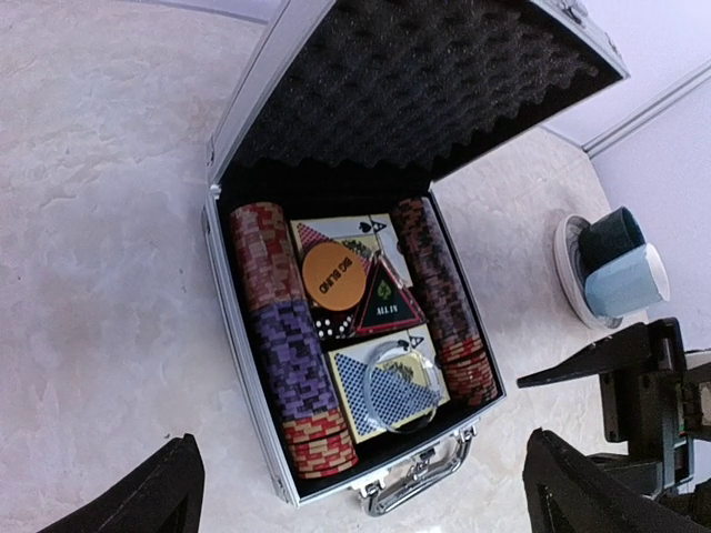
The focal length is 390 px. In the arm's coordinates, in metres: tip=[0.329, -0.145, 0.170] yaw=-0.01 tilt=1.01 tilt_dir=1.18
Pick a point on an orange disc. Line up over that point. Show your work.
Orange disc: pixel (334, 272)
Spot straight below the gripper: (229, 447)
Offset right in the picture ≈ 0.056 m
Offset up in the picture ≈ 0.120 m
Picture right, in the arm's axes = (cos(yaw), sin(yaw)) = (cos(-0.01), sin(-0.01)) = (1.000, -0.010)
Picture up, in the arm's axes = (-sin(yaw), cos(yaw)) = (0.010, 1.000)
Move = offset right * picture right + offset up * picture up = 0.056 * (1.000, -0.010) + 0.120 * (0.010, 1.000) = (0.057, 0.119) m
New position = tip + move = (0.329, -0.145) + (0.057, 0.119) = (0.386, -0.026) m
Distance to move = sqrt(0.057^2 + 0.119^2) = 0.132 m
Lined up to begin with (within 0.02 m)? 0.132 >= 0.02, so no
